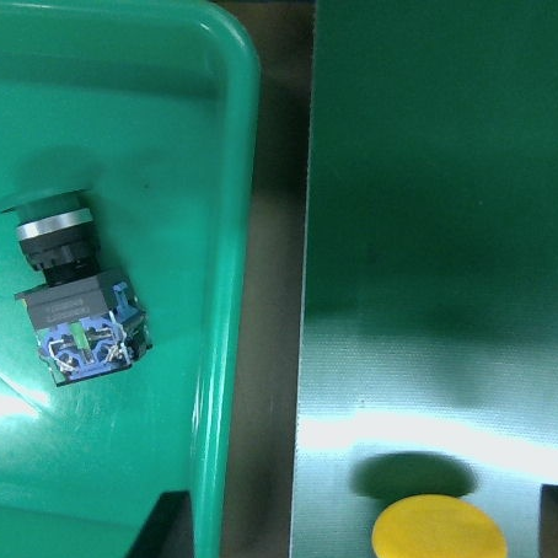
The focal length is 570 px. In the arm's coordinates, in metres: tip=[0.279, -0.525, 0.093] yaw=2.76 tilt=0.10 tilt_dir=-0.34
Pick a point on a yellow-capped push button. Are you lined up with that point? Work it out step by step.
Yellow-capped push button: at (435, 543)
Spot straight below the gripper: (364, 460)
Gap right in the picture ~ 0.022 m
Gap up in the picture ~ -0.017 m
Picture right, in the arm's axes = (cos(yaw), sin(yaw)) = (cos(2.76), sin(2.76)) = (-0.928, 0.372)
Picture up, in the arm's axes = (-sin(yaw), cos(yaw)) = (-0.372, -0.928)
Move = gap right * picture right + gap up * picture up = 0.022 * (-0.928, 0.372) + (-0.017) * (-0.372, -0.928) = (-0.014, 0.024) m
Target = tip + move = (0.279, -0.525) + (-0.014, 0.024) = (0.265, -0.501) m
Distance to move = sqrt((-0.014)**2 + 0.024**2) = 0.028 m
Lined up (within 0.02 m)? 0.028 >= 0.02, so no
